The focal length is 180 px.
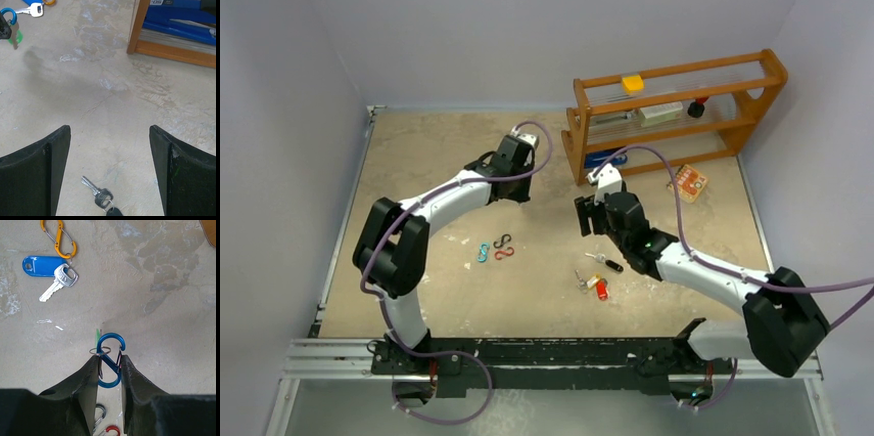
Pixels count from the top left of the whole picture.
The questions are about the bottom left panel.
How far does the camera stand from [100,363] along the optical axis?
0.473 ft

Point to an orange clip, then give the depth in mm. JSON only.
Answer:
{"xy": [58, 238], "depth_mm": 195}

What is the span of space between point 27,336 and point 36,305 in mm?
40

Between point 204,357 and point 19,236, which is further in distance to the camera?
point 204,357

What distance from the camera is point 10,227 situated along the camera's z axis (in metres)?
0.198

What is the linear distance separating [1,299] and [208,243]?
25.2 centimetres

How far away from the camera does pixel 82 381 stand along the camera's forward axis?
88 millimetres

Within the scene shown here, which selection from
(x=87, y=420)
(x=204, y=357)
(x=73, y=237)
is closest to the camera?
(x=87, y=420)

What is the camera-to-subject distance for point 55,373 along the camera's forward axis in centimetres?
22.5

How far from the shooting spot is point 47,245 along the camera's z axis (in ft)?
0.658

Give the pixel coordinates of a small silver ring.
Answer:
(99, 351)

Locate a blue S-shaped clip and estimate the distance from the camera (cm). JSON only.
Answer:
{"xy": [111, 344], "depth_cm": 21.9}

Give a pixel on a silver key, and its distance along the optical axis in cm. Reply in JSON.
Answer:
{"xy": [59, 283], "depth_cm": 20.6}

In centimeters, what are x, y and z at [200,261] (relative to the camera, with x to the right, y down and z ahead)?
(11.2, -8.1, 20.2)

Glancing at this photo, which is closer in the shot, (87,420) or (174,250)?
(87,420)

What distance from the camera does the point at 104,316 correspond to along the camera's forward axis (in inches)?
8.41

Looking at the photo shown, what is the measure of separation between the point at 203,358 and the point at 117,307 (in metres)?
0.132

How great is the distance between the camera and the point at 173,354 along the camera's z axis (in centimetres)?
22.2

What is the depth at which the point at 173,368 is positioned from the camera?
225mm

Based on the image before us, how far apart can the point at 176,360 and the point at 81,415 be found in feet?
0.601

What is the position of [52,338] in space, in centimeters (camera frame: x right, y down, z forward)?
(-6.7, 1.3, 21.8)

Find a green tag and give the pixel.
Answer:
(98, 336)
